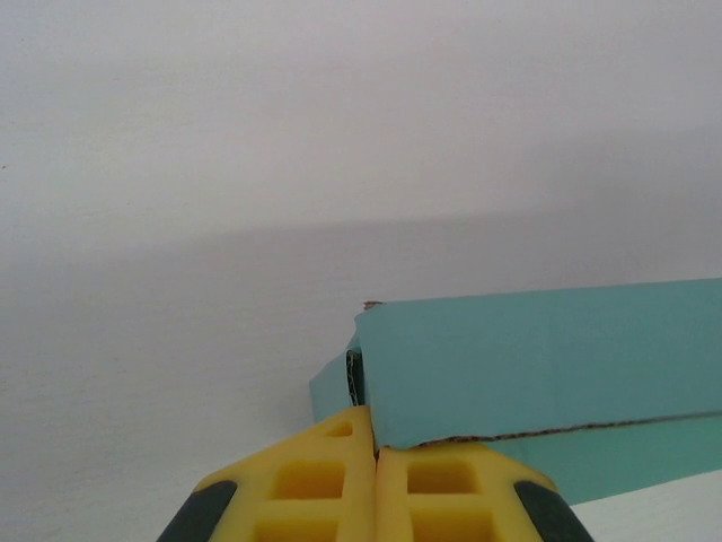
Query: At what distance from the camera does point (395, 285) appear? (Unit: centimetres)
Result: 21.6 centimetres
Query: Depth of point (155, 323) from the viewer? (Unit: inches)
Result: 7.4 inches
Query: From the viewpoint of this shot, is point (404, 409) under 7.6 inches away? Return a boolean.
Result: true
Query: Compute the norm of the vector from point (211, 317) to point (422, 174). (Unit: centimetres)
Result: 12.9 centimetres
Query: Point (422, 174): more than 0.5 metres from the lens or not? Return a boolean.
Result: false
